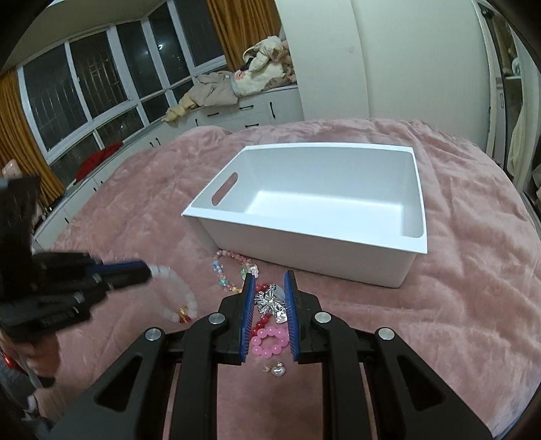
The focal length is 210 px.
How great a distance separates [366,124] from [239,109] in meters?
1.317

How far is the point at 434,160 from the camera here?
0.330 m

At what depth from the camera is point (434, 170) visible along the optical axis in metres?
0.310

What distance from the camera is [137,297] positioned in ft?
0.911

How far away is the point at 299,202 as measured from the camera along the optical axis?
0.367m

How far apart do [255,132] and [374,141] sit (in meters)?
0.406

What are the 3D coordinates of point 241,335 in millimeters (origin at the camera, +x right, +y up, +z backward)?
(-11, -43, -72)

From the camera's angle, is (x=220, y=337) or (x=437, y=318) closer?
(x=220, y=337)

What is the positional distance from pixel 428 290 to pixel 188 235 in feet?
1.263

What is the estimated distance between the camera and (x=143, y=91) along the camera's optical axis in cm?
190.8

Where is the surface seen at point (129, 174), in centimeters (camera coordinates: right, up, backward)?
(-64.9, 23.4, -77.9)

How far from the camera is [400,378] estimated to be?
0.138ft

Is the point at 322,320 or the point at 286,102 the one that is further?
the point at 286,102

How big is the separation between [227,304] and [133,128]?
2.800 metres

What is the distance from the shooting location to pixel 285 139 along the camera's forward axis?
550mm

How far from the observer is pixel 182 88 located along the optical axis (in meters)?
2.163

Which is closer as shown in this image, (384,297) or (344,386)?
(344,386)

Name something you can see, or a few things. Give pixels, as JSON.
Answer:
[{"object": "silver brooch", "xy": [271, 300]}]
